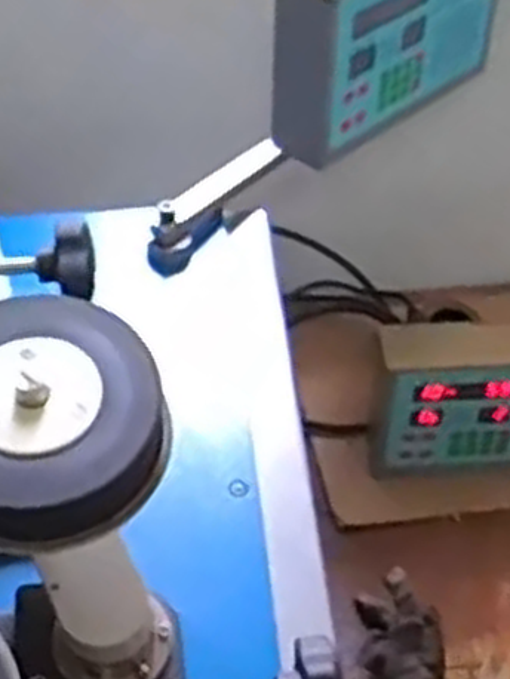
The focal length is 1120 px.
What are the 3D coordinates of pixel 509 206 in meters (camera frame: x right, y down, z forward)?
(0.259, -0.134, 1.160)

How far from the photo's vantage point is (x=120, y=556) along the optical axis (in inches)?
24.24

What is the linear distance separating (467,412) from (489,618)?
186mm

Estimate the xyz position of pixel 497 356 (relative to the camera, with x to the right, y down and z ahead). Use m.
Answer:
(0.214, 0.016, 0.991)

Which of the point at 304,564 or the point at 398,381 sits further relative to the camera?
the point at 398,381

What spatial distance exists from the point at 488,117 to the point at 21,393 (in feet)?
2.150

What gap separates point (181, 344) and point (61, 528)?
0.322 meters

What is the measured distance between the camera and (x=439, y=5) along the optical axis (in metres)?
0.929

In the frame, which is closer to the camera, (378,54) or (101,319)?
(101,319)

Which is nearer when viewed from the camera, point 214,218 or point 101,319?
point 101,319

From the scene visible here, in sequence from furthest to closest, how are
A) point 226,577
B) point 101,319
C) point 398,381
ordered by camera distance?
point 398,381
point 226,577
point 101,319

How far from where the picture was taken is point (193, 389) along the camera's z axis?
0.843 metres

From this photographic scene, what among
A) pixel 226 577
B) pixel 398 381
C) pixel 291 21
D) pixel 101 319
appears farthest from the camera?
pixel 398 381

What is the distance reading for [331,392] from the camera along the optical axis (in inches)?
44.45

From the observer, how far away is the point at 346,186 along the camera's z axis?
1.101m

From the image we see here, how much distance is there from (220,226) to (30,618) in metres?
0.411

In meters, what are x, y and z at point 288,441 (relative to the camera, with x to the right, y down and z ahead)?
(0.025, 0.076, 0.828)

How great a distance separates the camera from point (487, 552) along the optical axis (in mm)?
1018

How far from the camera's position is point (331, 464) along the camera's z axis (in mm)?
1091

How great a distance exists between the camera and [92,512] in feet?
1.854

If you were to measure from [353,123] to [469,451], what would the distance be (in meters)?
0.326

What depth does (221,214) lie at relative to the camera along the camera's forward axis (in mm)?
960

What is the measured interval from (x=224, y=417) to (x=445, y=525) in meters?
0.312
